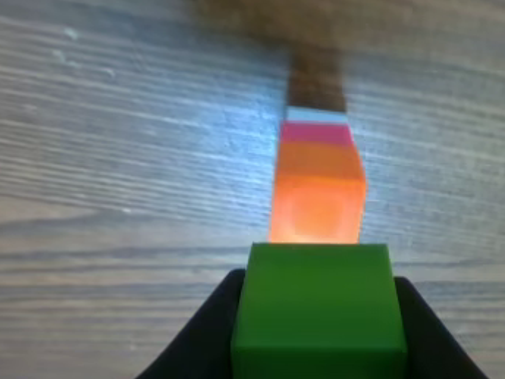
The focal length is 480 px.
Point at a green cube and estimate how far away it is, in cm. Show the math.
Pixel: (320, 345)
Edge pixels: (235, 327), (401, 327)
Size in pixels = 401 - 235 = 166 px
True size ≈ 2.8 cm
Distance from the camera = focal length · true size / size in pixels = 480 · 2.8 / 166 = 8.1 cm
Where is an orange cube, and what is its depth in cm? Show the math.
Pixel: (320, 184)
Edge pixels: (275, 190), (364, 196)
Size in pixels = √((364 - 275)² + (196 - 190)²) = 89 px
True size ≈ 2.7 cm
Distance from the camera = focal length · true size / size in pixels = 480 · 2.7 / 89 = 14.6 cm
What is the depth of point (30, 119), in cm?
20.1
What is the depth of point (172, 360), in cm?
6.8
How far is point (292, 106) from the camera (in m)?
0.204
